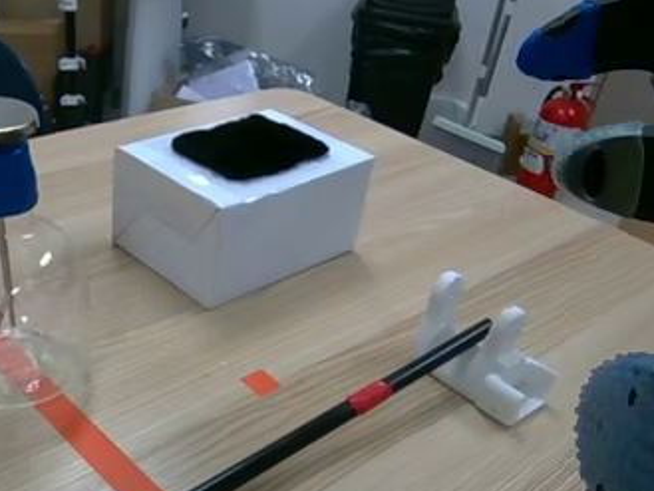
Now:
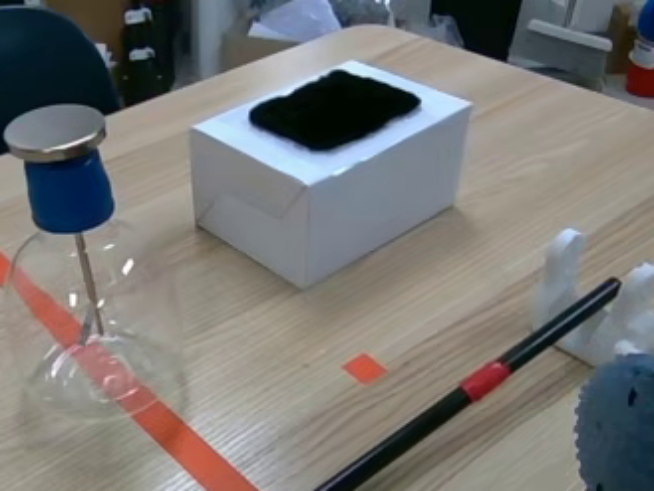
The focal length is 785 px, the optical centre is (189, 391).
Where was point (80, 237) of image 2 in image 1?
[1, 223]
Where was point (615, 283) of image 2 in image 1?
[488, 323]
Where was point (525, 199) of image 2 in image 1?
[417, 251]
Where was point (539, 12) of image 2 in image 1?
[444, 111]
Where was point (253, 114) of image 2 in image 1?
[175, 142]
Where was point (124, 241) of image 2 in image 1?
[43, 234]
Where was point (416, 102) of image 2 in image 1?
[325, 149]
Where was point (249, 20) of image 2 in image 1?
[178, 83]
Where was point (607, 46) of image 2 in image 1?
[501, 149]
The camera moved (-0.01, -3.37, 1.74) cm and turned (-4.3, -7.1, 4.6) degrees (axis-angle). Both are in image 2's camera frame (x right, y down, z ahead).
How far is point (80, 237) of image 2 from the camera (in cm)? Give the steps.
Same point in image 1: (1, 223)
Lens distortion: small
Corrected for the turn = (1, 223) rotated by (4.3, 7.1, -4.6) degrees = (84, 177)
Disparity in y = 177 - 237 = -60 px
Pixels from centre = 177 - 391 = -214 px
Depth = (focal length * move down - pixels from centre * move ahead) / disparity = (785 * (-3.37) - (-214) * 1.74) / (-60) = (-2645.45 - (-372.36)) / (-60) = -2273.09 / (-60) = 37.9 cm
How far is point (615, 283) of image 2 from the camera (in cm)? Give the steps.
Same point in image 1: (488, 323)
Lens distortion: small
Corrected for the turn = (488, 323) rotated by (4.3, 7.1, -4.6) degrees = (600, 228)
Disparity in y = 228 - 283 = -55 px
Pixels from centre = 228 - 391 = -163 px
Depth = (focal length * move down - pixels from centre * move ahead) / disparity = (785 * (-3.37) - (-163) * 1.74) / (-55) = (-2645.45 - (-283.62)) / (-55) = -2361.83 / (-55) = 42.9 cm
